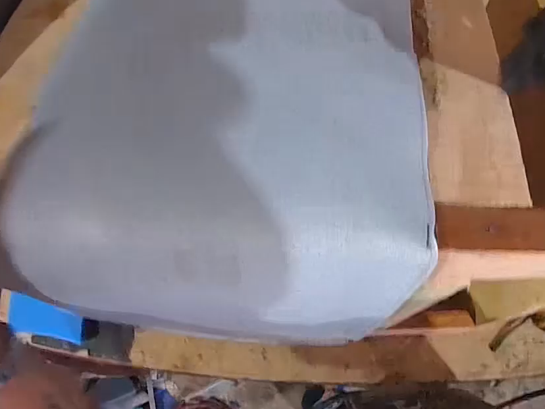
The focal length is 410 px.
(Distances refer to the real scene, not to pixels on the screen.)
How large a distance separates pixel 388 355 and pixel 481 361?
5.44 inches

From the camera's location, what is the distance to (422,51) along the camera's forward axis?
0.675 feet

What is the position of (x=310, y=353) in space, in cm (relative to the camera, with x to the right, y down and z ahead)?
(4.9, 21.0, 54.6)

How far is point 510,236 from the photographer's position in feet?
0.52

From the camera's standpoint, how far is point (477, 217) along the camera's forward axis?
0.16 meters

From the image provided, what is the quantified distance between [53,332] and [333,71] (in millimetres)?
619

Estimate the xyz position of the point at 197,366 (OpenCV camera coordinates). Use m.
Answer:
(-0.120, 0.232, 0.557)

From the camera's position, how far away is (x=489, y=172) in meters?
0.17

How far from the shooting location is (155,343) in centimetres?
57.3

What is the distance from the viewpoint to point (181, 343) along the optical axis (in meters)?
0.57

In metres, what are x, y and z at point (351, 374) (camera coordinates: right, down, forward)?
(0.103, 0.237, 0.520)

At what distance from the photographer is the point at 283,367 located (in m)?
0.54

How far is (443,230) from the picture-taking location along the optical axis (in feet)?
0.54

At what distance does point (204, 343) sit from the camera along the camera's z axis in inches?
22.05
